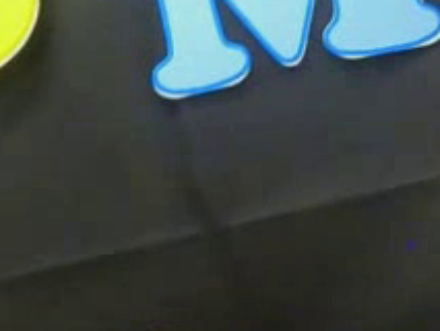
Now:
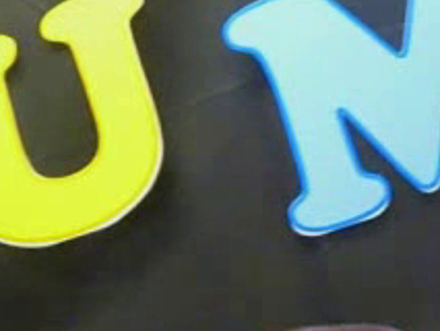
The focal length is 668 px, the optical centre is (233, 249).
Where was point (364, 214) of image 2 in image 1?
[224, 81]
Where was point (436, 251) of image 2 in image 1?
[292, 123]
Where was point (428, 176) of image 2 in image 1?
[290, 51]
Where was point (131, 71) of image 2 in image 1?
out of view
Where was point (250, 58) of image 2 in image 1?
out of view
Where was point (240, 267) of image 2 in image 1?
[103, 125]
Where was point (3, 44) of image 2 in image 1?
out of view
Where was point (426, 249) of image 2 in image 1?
[282, 120]
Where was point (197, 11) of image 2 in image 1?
out of view
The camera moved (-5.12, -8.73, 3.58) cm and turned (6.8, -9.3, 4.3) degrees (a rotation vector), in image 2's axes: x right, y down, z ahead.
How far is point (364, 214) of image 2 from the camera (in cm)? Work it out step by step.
Match in image 1: (224, 81)
Lens distortion: too large to triangulate
Depth ≈ 75.9 cm
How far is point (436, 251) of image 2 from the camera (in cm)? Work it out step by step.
Match in image 1: (292, 123)
Lens distortion: too large to triangulate
Depth ≈ 74.6 cm
